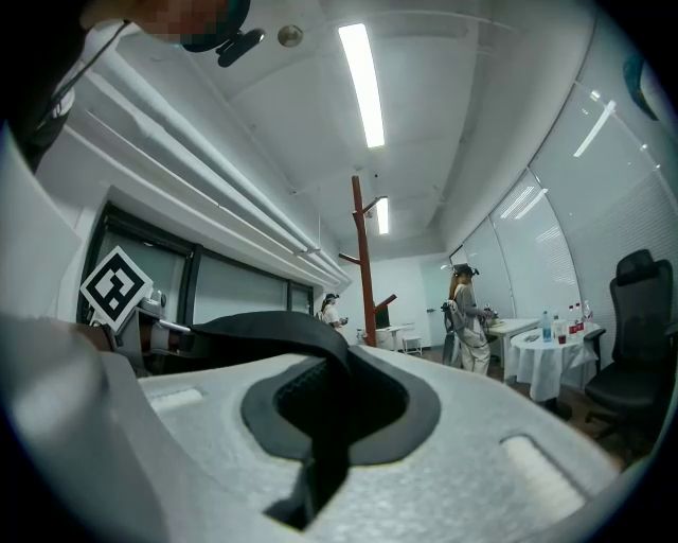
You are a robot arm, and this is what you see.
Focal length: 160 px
[request] Answer this for the image: the surface at (203, 268) closer to the camera than the surface at (445, 221)?
[reply] yep
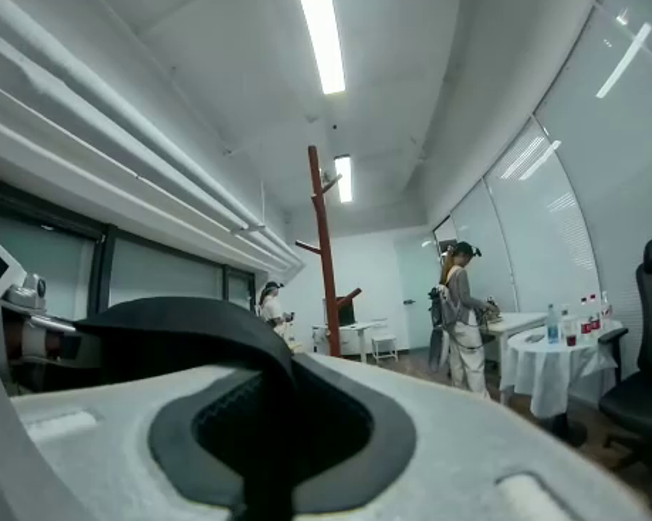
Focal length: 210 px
[request] Answer this for the image: the surface at (397, 276) closer to the camera than the surface at (320, 198)?
[reply] nope
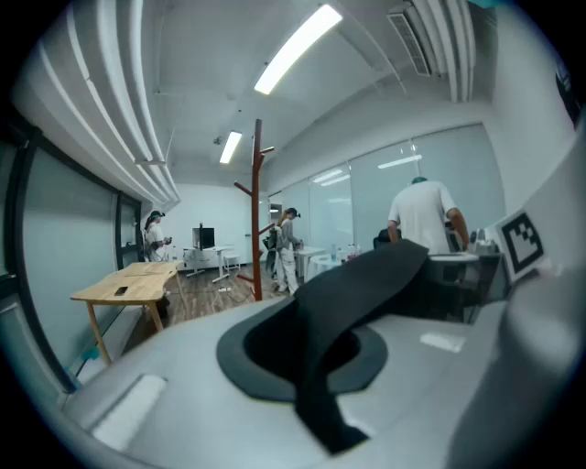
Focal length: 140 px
[request] Answer this for the image: the surface at (367, 126) closer to the camera than the surface at (216, 154)?
[reply] yep
